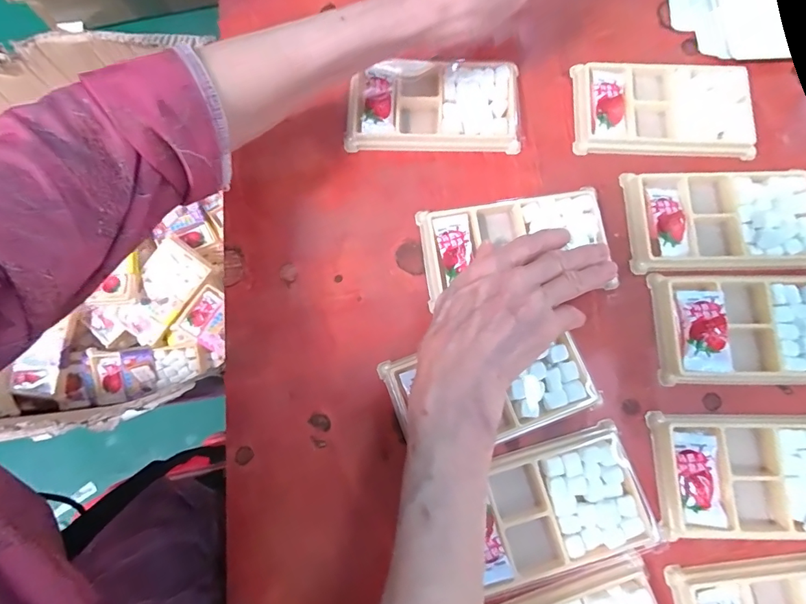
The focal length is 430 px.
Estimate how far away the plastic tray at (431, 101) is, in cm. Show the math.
Edge pixels: (348, 105), (518, 106)
Real span ≈ 13.6 cm
Apparent span = √((518 − 348)² + (106 − 105)²) = 170 px
Distance from the camera = focal length × real span ÷ apparent span = 430 × 13.6 ÷ 170 = 34.4 cm
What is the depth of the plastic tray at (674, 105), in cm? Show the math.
Edge pixels: (573, 111), (754, 115)
Real span ≈ 14.2 cm
Apparent span = √((754 − 573)² + (115 − 111)²) = 181 px
Distance from the camera = focal length × real span ÷ apparent span = 430 × 14.2 ÷ 181 = 33.7 cm
